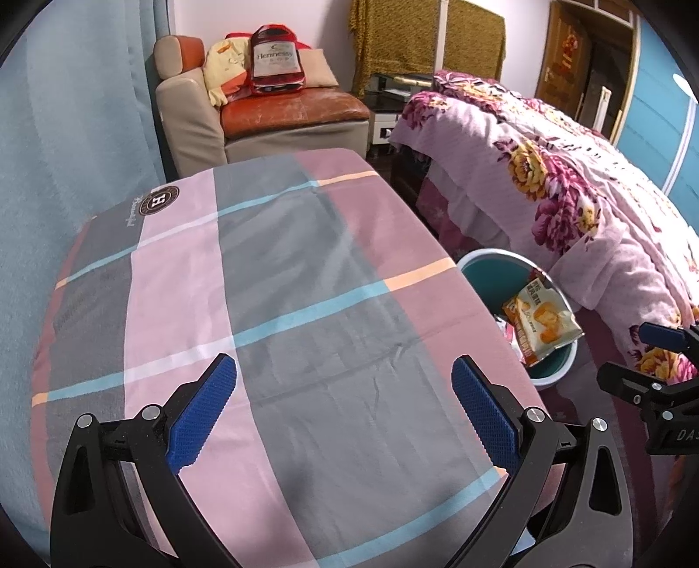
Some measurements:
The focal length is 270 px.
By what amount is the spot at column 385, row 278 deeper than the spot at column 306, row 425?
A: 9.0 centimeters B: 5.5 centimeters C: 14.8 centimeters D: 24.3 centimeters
A

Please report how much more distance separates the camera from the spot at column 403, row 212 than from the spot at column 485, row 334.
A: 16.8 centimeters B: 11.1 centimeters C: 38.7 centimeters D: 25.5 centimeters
B

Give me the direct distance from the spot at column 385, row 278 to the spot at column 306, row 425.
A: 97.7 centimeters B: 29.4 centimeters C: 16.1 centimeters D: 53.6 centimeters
C

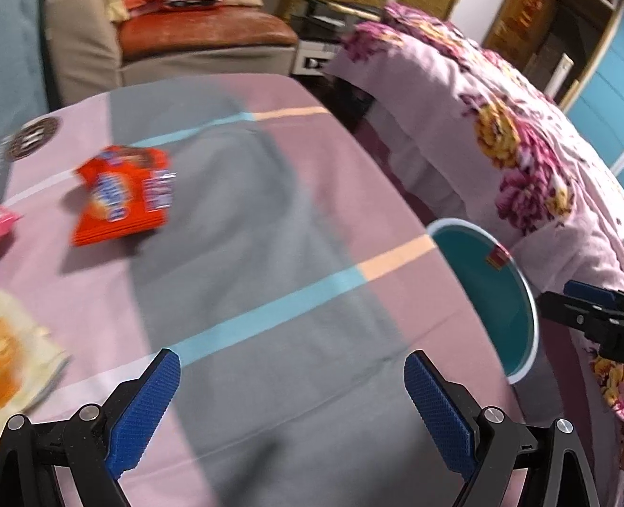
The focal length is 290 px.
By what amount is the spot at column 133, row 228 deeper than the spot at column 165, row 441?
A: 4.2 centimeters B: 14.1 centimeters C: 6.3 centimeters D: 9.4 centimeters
A

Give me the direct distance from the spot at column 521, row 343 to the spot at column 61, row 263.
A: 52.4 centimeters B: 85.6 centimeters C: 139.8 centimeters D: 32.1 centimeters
A

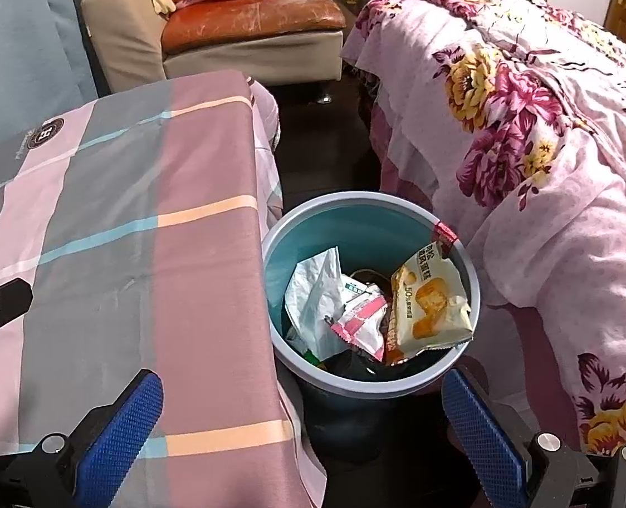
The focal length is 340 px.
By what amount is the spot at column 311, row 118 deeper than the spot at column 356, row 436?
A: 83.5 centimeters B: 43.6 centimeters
A

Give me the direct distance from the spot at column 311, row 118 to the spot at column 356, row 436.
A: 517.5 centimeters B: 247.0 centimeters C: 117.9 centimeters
C

